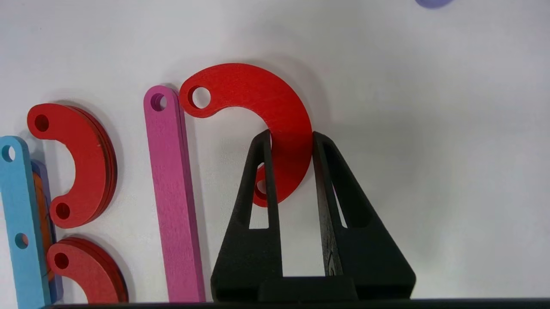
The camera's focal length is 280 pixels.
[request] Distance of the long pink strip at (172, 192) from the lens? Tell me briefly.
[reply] Around 14.2 cm.
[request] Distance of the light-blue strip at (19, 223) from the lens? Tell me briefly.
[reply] Around 15.7 cm.
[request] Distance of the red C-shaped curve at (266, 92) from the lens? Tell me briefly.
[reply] Around 12.0 cm.
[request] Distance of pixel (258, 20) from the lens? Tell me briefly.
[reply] Around 13.3 cm.
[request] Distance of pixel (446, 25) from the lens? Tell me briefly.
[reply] Around 11.6 cm.
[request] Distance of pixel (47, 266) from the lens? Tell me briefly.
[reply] Around 15.9 cm.
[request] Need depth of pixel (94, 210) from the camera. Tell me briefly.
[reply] Close to 15.1 cm.
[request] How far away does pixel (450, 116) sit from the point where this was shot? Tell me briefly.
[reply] 11.7 cm from the camera.
